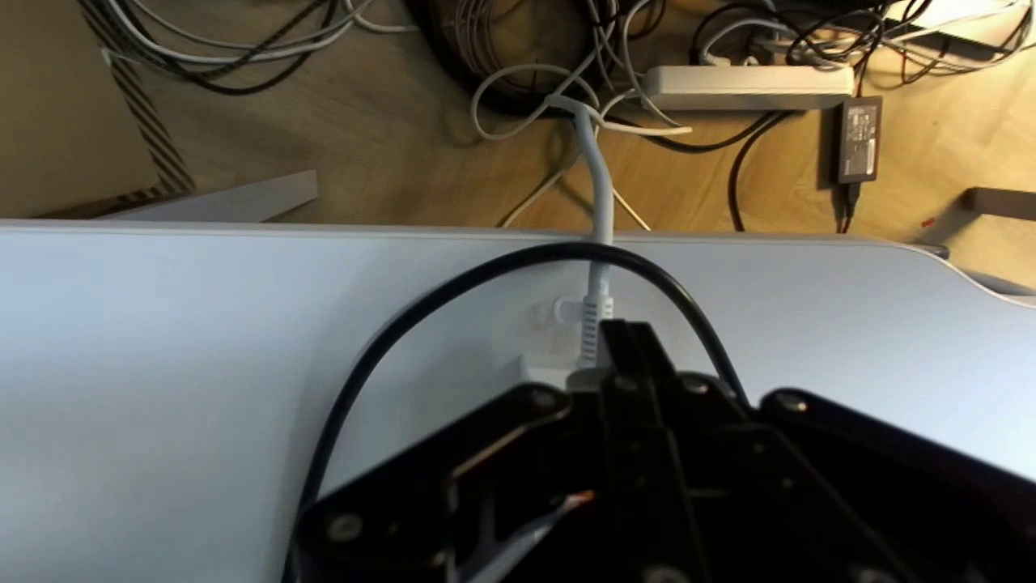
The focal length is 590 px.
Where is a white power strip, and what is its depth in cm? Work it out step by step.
Pixel: (681, 87)
Opposite edges: (644, 88), (853, 88)
Apparent size = 853 − 644 = 209 px
Real size ≈ 32.4 cm
Depth = focal length × real size ÷ apparent size = 590 × 32.4 ÷ 209 = 91.5 cm
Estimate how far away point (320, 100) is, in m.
0.916
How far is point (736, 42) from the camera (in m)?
0.909
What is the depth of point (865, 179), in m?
1.001
